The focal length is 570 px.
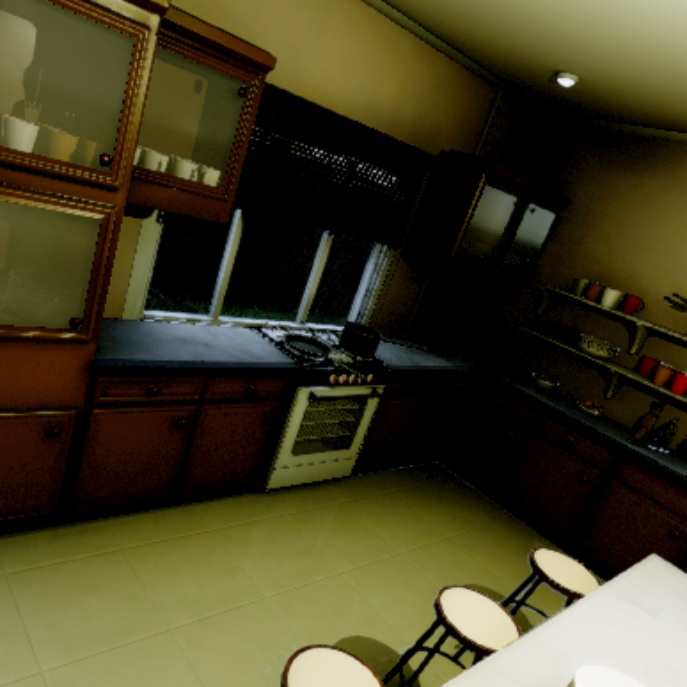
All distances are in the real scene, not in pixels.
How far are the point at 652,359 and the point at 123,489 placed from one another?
11.9 feet

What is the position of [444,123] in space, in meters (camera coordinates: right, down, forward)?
(0.67, -1.51, 4.11)

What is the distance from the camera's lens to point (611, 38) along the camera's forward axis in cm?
290

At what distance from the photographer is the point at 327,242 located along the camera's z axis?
12.7ft

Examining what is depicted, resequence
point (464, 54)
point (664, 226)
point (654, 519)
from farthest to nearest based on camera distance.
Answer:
point (664, 226), point (464, 54), point (654, 519)

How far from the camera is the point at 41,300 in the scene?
7.01 ft

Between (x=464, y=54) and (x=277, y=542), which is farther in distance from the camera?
(x=464, y=54)

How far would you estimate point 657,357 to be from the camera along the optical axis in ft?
13.9

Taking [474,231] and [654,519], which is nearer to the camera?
[654,519]

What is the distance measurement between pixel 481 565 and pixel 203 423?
1923 millimetres

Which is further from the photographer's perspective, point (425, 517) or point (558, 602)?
point (425, 517)

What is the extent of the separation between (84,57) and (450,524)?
3.32 metres

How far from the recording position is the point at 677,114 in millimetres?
3826

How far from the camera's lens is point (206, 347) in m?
2.88

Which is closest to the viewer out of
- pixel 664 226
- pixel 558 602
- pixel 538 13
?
pixel 538 13

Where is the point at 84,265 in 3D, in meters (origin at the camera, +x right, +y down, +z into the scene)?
(-1.13, -0.33, 2.38)

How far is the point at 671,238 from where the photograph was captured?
4.22 m

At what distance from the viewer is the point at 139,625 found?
2.14 meters

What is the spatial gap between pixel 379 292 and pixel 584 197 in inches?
68.6

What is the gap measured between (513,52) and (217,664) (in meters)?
3.60

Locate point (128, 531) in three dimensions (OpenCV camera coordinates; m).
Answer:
(-1.05, 0.92, 2.63)

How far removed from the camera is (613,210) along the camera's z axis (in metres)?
4.48

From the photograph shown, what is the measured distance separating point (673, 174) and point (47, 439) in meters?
4.30
